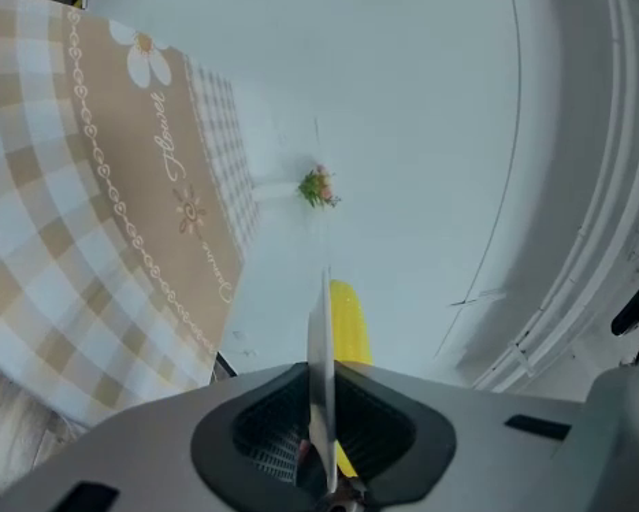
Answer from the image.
Identify whichever of the point at (460, 357) and the point at (264, 117) lies farther from the camera.
point at (460, 357)
Distance of the point at (283, 108) relative to the point at (356, 241) (centimetres)?
72.2
Which object has the greater depth, the point at (283, 108) or the point at (356, 241)?
point at (356, 241)
farther from camera: the point at (140, 225) or the point at (178, 256)?
point at (178, 256)
So how far away from us is the point at (433, 244) in this picture (centimetres)?
115.8
